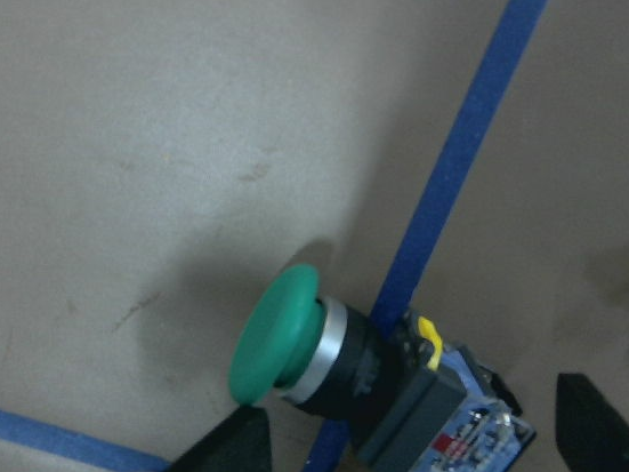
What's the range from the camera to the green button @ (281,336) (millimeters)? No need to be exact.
about 127 mm
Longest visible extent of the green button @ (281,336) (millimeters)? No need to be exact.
about 37 mm
